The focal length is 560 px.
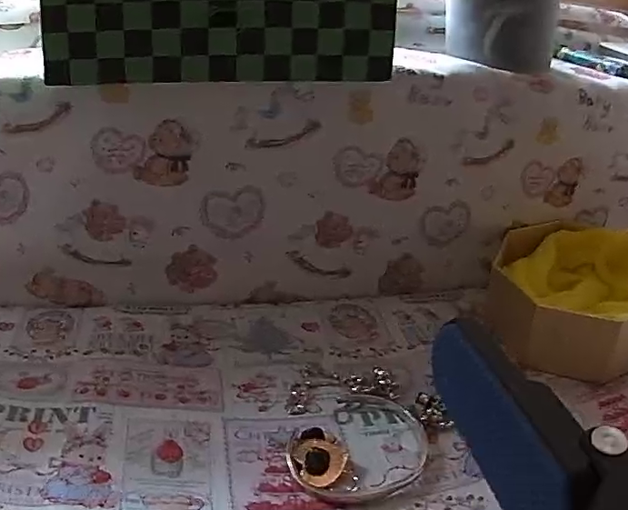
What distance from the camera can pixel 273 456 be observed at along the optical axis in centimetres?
22.9

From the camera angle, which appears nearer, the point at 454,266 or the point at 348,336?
the point at 348,336

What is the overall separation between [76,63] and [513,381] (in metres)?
0.23

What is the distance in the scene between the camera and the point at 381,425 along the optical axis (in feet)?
0.83

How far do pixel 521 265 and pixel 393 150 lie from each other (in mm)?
115

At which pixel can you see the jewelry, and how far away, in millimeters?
[353,445], 241 millimeters

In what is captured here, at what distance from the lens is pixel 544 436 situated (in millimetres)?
78

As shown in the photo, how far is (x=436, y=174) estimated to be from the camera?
32.5 cm

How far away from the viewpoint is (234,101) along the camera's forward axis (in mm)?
275

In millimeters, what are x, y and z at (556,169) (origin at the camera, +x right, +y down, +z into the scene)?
(165, -49, 347)

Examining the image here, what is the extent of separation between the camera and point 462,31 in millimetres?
333

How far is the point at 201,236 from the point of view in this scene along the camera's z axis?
0.31 metres

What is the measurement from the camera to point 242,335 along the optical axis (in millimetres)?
306

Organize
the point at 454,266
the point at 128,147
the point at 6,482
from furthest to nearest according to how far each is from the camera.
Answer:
the point at 454,266
the point at 128,147
the point at 6,482

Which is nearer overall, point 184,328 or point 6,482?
point 6,482

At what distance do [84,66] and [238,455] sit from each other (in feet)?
0.62

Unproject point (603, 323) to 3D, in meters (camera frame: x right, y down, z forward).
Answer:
(0.153, 0.041, 0.264)

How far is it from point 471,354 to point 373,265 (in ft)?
0.80
